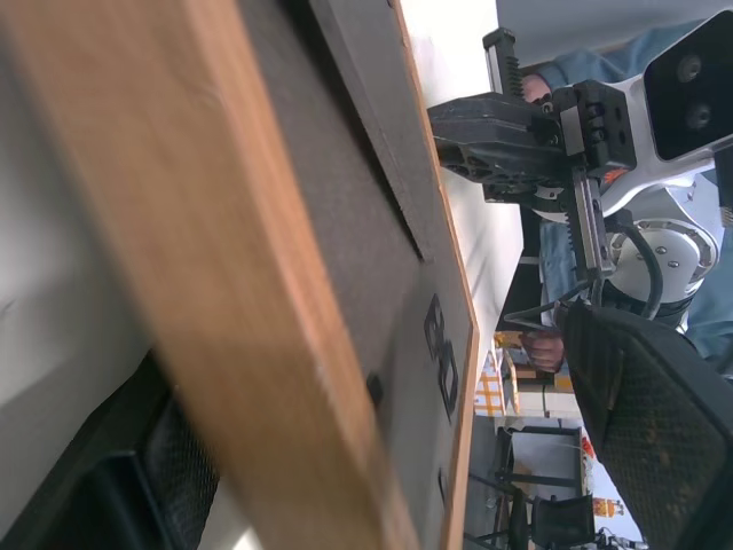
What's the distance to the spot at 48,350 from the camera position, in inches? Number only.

2.8

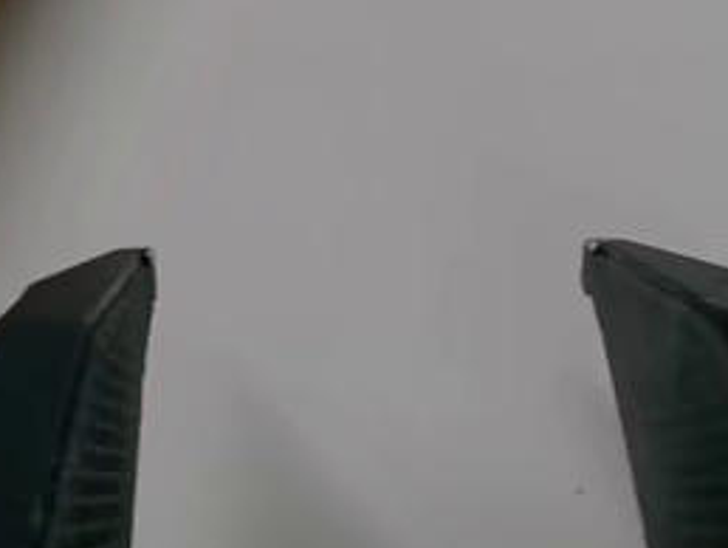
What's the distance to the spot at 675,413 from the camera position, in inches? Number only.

3.4

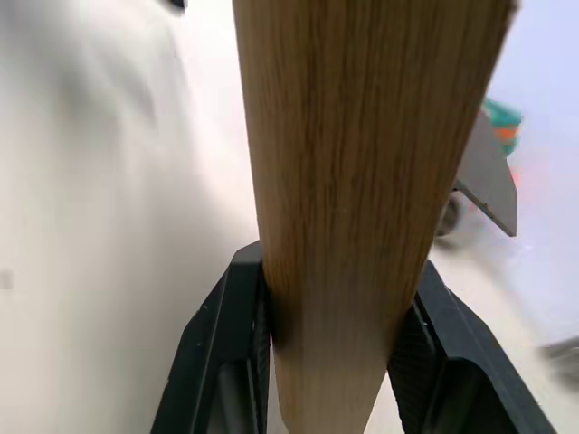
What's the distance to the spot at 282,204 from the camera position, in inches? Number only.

2.3

